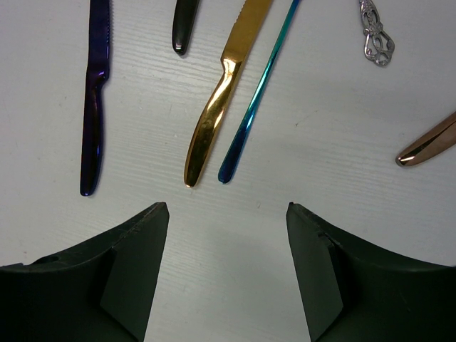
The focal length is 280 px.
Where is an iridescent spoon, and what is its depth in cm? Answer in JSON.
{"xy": [226, 171], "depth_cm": 22.0}
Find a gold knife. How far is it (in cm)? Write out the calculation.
Pixel: (439, 139)
Endpoints: (424, 135), (437, 153)
Apparent span = √((437 − 424)² + (153 − 135)²) = 22 px
True span ≈ 1.5 cm
Distance = focal length × true span / apparent span = 280 × 1.5 / 22 = 19.1 cm
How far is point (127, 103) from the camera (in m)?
0.234
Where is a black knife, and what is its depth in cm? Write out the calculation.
Pixel: (186, 24)
Endpoints: (173, 24), (192, 28)
Apparent span = √((192 − 173)² + (28 − 24)²) = 19 px
True span ≈ 1.6 cm
Distance = focal length × true span / apparent span = 280 × 1.6 / 19 = 23.6 cm
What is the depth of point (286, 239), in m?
0.214
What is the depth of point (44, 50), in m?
0.247
